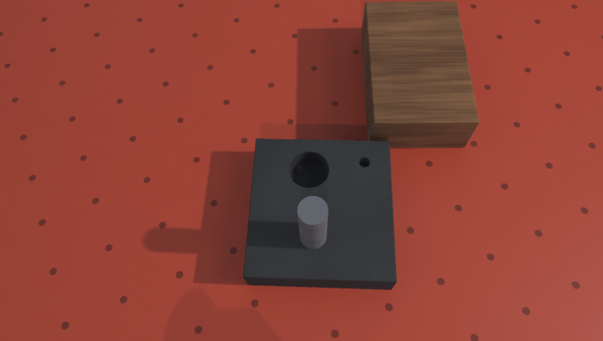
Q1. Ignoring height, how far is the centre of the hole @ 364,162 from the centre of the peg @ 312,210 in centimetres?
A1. 6

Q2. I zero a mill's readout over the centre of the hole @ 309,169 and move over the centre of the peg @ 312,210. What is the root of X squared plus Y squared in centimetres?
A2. 4

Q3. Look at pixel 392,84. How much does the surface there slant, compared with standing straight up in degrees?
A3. 90

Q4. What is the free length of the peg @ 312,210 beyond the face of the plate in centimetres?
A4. 4

